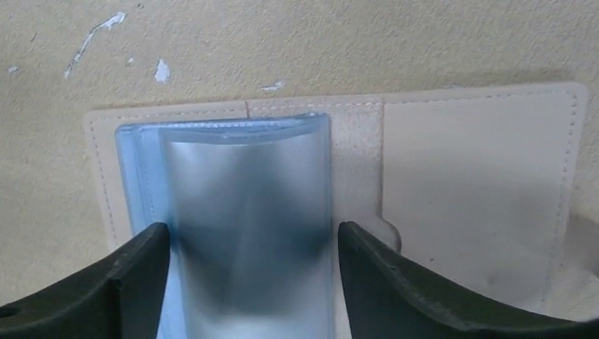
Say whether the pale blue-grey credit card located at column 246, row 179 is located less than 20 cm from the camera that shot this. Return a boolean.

True

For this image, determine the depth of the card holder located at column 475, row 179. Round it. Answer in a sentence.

The card holder located at column 475, row 179 sits 15 cm from the camera.

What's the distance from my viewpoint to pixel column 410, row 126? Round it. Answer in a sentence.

By my estimate, pixel column 410, row 126 is 14 cm from the camera.

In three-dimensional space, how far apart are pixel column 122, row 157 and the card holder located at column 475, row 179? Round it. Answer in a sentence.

From pixel column 122, row 157 to the card holder located at column 475, row 179 it is 12 cm.

